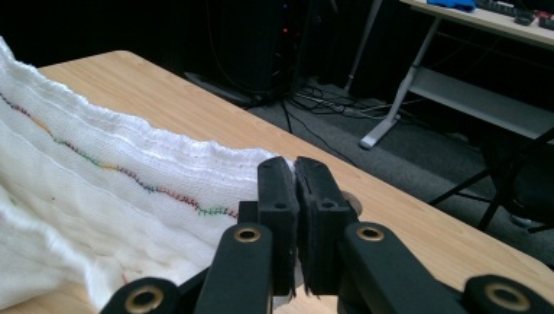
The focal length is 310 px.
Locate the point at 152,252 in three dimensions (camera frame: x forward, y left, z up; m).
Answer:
(0.145, 0.059, -0.045)

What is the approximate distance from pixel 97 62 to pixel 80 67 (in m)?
0.032

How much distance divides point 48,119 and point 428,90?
6.219 feet

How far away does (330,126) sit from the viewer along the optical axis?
5.974 ft

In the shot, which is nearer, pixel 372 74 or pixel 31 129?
pixel 31 129

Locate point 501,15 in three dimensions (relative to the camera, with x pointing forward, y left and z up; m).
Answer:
(1.307, -0.903, 0.572)

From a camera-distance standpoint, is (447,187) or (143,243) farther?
(447,187)

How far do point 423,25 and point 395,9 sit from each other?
0.570ft

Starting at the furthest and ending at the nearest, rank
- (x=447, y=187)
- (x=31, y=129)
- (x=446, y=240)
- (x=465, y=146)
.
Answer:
(x=465, y=146) > (x=447, y=187) > (x=446, y=240) > (x=31, y=129)

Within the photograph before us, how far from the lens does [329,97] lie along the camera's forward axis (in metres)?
2.076

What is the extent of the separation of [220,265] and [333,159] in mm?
425

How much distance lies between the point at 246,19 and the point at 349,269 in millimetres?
1649

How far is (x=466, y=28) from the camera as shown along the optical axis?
5.330ft

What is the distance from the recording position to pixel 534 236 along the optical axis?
137.6 cm

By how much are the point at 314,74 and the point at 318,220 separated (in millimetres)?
2238

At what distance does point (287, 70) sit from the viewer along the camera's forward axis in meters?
1.797

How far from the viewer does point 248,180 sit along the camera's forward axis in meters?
0.106

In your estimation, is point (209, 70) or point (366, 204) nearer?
point (366, 204)

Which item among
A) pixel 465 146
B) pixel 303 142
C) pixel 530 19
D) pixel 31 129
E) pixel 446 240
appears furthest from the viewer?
pixel 465 146

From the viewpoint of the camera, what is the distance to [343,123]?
1878 mm

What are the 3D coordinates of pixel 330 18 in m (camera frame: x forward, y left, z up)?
(1.960, -0.328, 0.857)

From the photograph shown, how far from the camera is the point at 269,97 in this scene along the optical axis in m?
1.811

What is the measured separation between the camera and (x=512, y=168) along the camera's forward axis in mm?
920
